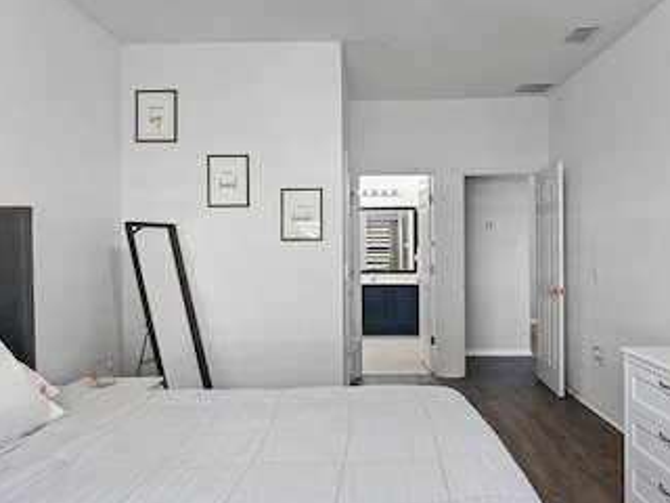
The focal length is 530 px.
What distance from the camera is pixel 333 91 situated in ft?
12.4

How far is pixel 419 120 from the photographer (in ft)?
17.4

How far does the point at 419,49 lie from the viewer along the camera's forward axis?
3843mm

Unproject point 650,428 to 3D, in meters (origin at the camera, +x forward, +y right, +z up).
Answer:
(2.33, 1.46, -0.82)

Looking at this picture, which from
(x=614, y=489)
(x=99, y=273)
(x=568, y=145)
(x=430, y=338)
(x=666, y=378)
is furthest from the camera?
(x=430, y=338)

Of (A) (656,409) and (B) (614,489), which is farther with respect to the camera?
(B) (614,489)

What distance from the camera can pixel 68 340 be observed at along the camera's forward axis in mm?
3131

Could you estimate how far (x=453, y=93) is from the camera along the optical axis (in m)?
4.99

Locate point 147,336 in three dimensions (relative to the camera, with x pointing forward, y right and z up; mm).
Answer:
(3765, -1292, -599)

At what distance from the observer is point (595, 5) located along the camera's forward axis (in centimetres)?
310

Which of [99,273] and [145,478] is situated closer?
[145,478]

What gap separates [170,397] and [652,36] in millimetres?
3425

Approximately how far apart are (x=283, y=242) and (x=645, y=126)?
8.23ft

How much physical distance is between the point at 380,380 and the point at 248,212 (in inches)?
96.9

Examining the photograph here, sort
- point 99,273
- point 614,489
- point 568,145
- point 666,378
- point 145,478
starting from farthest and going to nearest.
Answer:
point 568,145 → point 99,273 → point 614,489 → point 666,378 → point 145,478

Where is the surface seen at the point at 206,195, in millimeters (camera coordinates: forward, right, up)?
(3815, -895, 387)

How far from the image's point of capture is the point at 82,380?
3.02m

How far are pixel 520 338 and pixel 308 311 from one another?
3.87 meters

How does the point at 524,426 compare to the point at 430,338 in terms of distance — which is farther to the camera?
the point at 430,338

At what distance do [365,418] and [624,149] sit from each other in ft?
9.32

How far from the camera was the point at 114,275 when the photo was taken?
3.73 m

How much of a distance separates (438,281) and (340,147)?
7.14 feet

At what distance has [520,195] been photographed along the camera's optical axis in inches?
261
